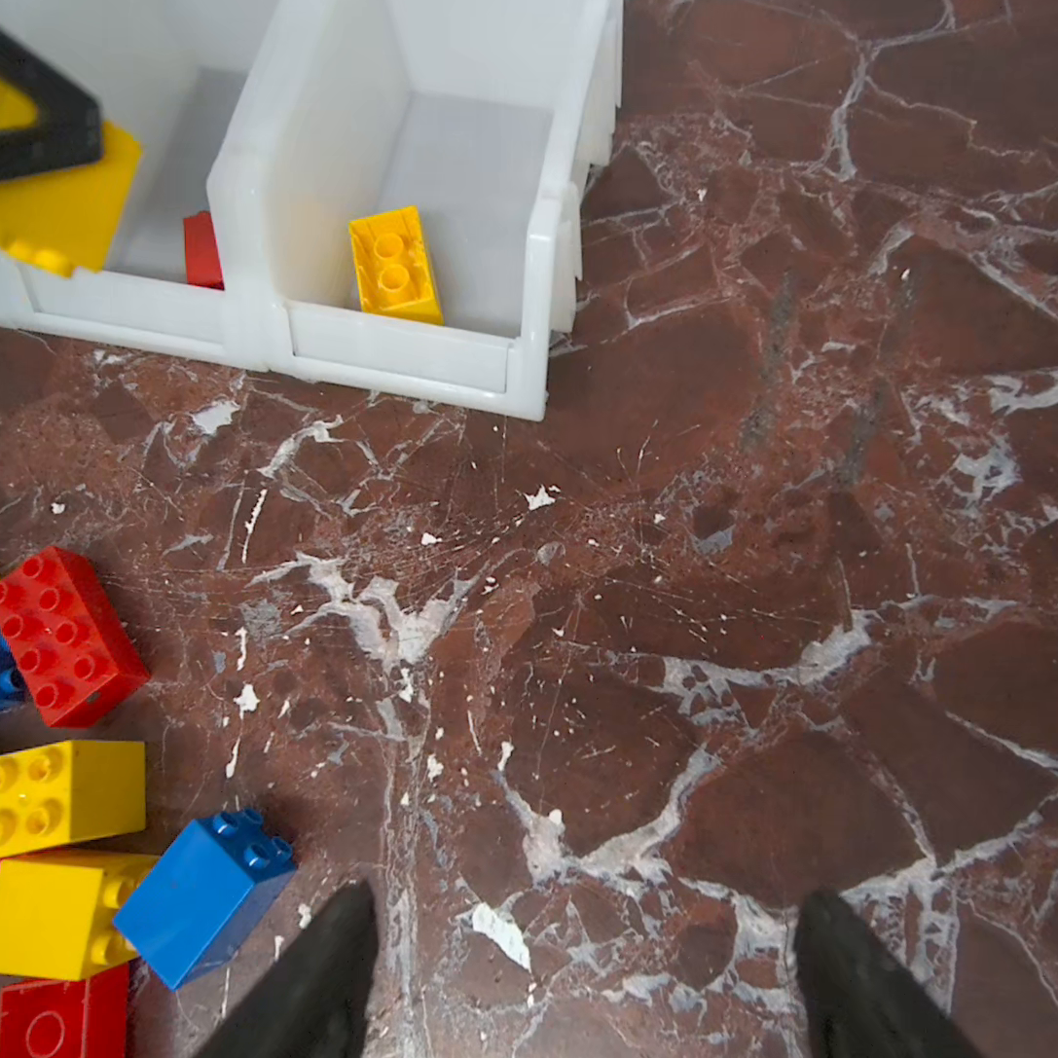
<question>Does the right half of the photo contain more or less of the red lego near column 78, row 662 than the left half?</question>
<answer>less</answer>
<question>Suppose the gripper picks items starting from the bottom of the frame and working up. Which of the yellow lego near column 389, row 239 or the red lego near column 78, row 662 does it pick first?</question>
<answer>the red lego</answer>
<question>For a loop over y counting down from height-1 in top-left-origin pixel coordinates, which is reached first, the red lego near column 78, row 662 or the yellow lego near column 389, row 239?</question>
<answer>the red lego</answer>
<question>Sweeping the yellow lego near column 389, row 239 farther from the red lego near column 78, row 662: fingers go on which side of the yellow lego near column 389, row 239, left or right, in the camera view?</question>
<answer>left</answer>
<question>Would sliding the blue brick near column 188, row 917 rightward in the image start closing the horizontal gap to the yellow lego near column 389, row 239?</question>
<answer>yes</answer>
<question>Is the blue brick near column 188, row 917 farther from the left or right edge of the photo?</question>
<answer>right</answer>
